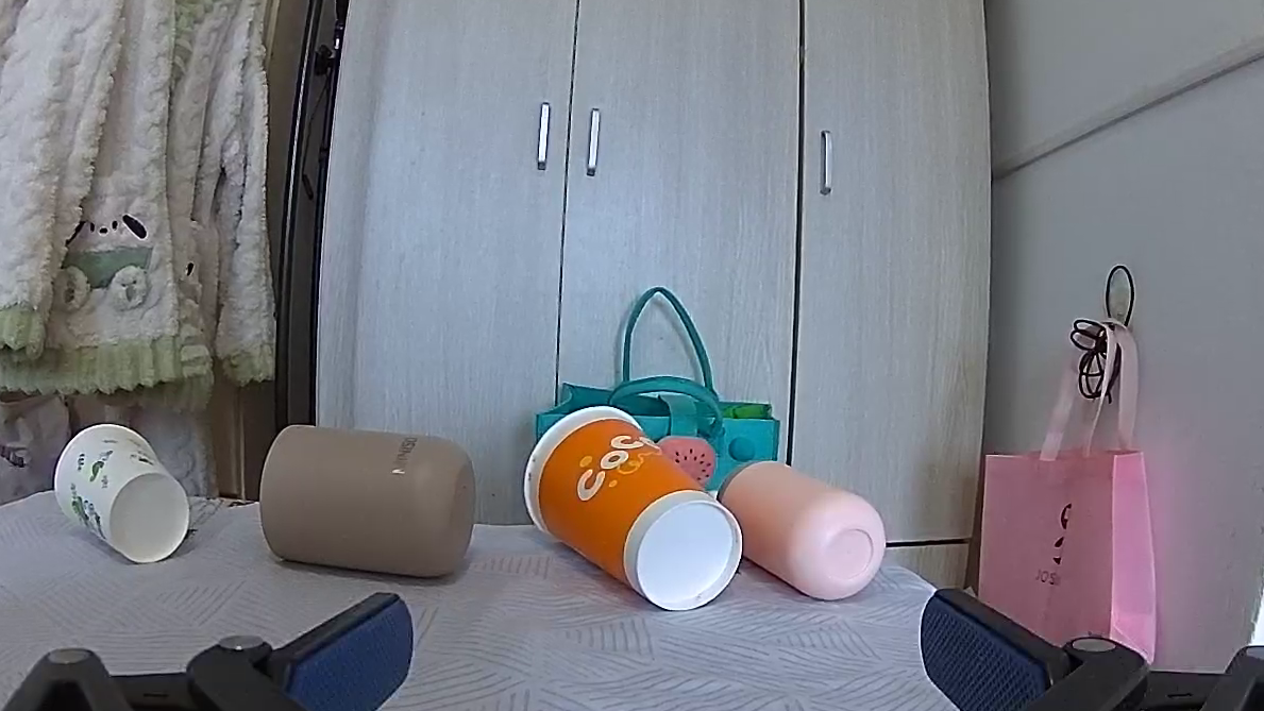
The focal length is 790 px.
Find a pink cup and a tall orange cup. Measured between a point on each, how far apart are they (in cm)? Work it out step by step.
Pink cup: at (815, 535), depth ≈ 40.5 cm
Tall orange cup: at (597, 487), depth ≈ 42.4 cm
Gap in the image plane ≈ 11.7 cm
Depth gap = 42.4 − 40.5 = 1.9 cm
Distance = √(gap in the image plane² + depth gap²) = √(11.7² + 1.9²) = 11.9 cm
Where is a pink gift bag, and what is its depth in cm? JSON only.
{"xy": [1064, 540], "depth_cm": 91.0}
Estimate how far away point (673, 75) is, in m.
1.128
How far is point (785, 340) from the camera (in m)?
1.195
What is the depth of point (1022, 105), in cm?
117.8
